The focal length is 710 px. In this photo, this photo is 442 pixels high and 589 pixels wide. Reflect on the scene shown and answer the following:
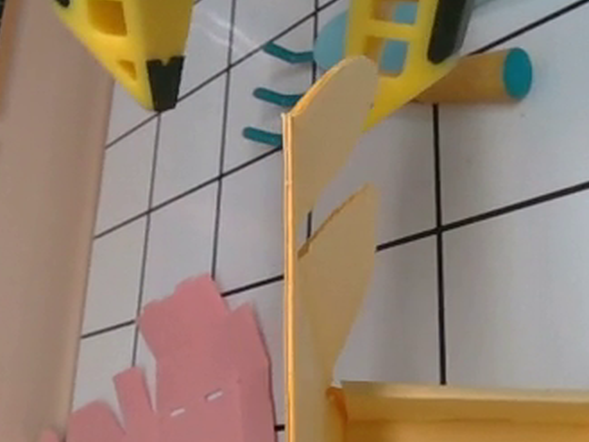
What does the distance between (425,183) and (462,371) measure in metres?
0.112

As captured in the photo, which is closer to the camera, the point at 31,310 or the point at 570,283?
the point at 570,283

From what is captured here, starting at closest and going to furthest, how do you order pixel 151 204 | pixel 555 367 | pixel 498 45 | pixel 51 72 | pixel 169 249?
pixel 555 367 < pixel 498 45 < pixel 169 249 < pixel 151 204 < pixel 51 72

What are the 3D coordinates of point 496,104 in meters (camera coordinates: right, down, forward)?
(0.108, -0.061, 0.387)

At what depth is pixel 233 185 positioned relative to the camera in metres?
0.544

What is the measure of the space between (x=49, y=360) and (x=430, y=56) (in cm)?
58.6

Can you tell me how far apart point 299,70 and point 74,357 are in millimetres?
355

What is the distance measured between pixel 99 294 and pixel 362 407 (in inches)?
18.22

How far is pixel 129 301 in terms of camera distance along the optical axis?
606 millimetres

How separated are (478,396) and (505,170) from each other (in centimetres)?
16.6

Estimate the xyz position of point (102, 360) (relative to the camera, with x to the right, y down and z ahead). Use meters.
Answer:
(-0.169, 0.123, 0.611)

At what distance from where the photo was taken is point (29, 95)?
732 millimetres

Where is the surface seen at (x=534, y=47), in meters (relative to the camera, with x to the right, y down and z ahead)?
(0.125, -0.089, 0.381)

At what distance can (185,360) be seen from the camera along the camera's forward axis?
1.688 feet

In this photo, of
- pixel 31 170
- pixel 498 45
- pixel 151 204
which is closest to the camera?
pixel 498 45

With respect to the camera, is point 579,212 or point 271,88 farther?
point 271,88

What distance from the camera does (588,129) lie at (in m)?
0.343

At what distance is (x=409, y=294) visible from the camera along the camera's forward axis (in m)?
0.390

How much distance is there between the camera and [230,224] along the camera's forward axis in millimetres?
533

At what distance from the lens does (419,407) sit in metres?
0.239

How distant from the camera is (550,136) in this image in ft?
1.169

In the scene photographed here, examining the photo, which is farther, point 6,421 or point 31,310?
point 31,310

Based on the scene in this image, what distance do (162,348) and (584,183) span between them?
1.094 feet
